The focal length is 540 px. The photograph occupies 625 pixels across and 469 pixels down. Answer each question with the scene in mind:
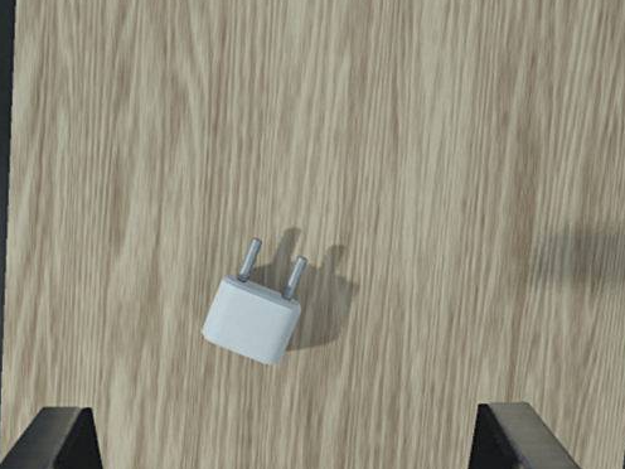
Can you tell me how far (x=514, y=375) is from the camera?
0.226 meters

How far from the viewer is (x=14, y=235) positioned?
216 mm

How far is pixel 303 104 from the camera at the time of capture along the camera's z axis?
219mm

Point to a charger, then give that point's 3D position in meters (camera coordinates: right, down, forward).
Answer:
(253, 313), at (-0.022, 0.030, 0.200)

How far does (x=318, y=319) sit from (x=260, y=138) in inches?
3.07

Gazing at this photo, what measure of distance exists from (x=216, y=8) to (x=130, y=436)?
0.591 feet

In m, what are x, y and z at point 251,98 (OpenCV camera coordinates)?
(-0.025, -0.055, 0.218)

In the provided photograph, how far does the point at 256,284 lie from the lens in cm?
21.7

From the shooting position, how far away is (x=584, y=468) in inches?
9.00

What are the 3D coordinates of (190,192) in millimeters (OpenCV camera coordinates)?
(-50, -17, 218)

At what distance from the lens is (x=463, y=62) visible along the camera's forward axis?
22.1 cm

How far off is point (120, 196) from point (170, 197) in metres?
0.021

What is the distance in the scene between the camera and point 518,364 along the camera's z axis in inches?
8.90

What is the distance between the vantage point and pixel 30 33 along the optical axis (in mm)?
214
